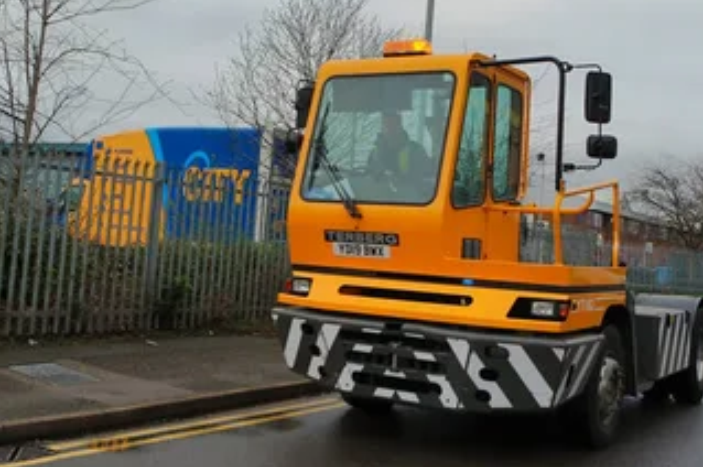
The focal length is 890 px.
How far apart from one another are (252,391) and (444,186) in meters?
2.95

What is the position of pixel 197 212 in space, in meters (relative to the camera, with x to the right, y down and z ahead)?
(-2.07, -0.28, 11.88)

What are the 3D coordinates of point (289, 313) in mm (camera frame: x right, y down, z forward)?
(-499, 639, 7204)

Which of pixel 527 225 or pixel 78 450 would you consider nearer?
pixel 78 450

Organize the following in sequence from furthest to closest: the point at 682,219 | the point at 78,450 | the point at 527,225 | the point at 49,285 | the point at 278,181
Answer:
the point at 682,219 > the point at 278,181 > the point at 49,285 > the point at 527,225 > the point at 78,450

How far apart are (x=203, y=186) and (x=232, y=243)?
0.99 metres

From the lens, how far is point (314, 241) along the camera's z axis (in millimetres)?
7343

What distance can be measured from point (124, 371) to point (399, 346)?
3.33 meters

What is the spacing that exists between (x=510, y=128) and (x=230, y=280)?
599 cm

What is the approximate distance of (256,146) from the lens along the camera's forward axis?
56.8 feet

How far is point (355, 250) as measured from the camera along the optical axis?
7.12m

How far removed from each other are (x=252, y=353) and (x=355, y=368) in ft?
13.1

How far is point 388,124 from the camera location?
23.9ft

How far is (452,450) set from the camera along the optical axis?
712cm

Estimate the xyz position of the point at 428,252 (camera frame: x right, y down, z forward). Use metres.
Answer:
(0.58, 0.14, 6.78)

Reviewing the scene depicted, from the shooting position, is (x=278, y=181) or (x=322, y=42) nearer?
(x=278, y=181)

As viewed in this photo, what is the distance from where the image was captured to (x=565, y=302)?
6.36m

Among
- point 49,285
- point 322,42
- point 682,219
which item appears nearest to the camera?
point 49,285

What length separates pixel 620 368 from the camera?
25.4 feet

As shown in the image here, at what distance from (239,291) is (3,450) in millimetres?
6550

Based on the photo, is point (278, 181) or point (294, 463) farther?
point (278, 181)

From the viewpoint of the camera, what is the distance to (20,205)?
9.47m

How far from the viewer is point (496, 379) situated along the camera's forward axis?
252 inches
